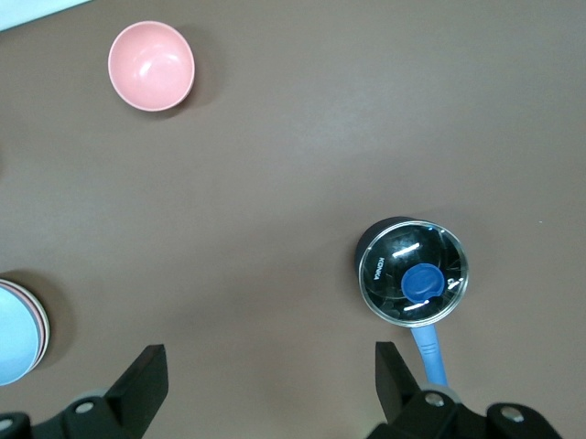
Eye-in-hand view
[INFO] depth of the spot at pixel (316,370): 67 centimeters
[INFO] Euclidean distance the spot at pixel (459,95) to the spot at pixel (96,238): 69 centimeters
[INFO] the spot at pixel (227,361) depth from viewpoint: 67 centimeters
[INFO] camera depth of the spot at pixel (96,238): 65 centimeters
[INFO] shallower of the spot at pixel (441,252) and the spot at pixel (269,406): The spot at pixel (441,252)
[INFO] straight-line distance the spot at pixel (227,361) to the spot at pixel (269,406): 12 centimeters
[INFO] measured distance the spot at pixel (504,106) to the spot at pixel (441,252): 28 centimeters
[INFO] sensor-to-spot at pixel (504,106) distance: 60 centimeters
